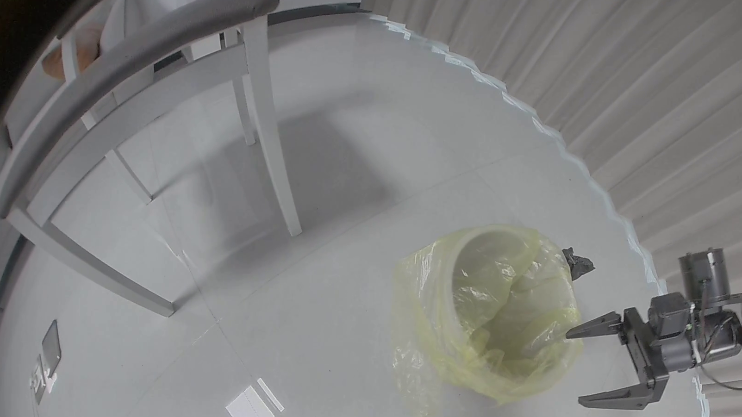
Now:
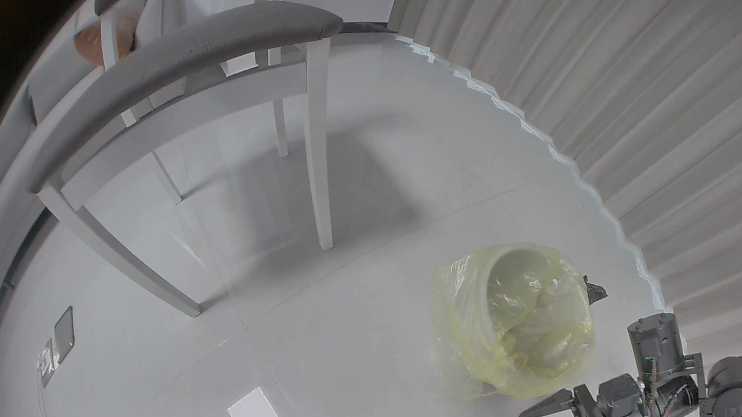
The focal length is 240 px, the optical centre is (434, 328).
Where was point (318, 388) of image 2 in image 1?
[294, 379]
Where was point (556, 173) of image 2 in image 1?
[540, 145]
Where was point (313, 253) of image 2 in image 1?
[283, 240]
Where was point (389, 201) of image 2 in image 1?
[361, 180]
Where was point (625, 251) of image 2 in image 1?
[614, 224]
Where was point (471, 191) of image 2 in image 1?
[449, 165]
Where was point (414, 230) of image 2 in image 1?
[388, 208]
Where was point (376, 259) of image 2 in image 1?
[347, 241]
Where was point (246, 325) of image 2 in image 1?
[219, 320]
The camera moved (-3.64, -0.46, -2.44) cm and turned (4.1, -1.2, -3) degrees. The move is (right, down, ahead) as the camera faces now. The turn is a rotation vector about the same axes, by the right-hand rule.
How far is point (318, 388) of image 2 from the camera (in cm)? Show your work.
Same point in image 1: (294, 379)
Lens distortion: too large to triangulate
Depth ~ 43.2 cm
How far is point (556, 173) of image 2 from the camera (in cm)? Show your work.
Same point in image 1: (540, 145)
Lens distortion: too large to triangulate
Depth ~ 92.9 cm
